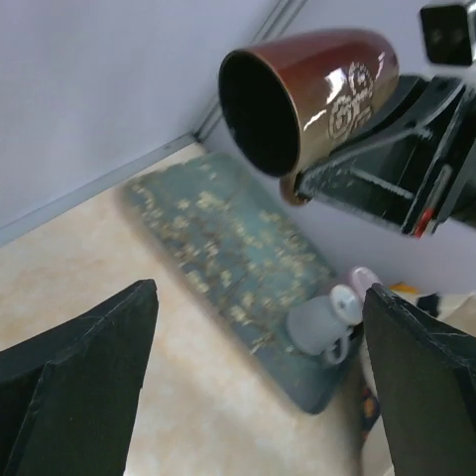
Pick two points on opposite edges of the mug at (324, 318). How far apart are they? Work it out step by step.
True span ≈ 11.3 cm
Edge pixels: (313, 297), (345, 357)
Apparent span = √((345 − 313)² + (357 − 297)²) = 68 px
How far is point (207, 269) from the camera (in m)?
0.657
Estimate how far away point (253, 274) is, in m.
0.710
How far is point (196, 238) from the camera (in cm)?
68.0
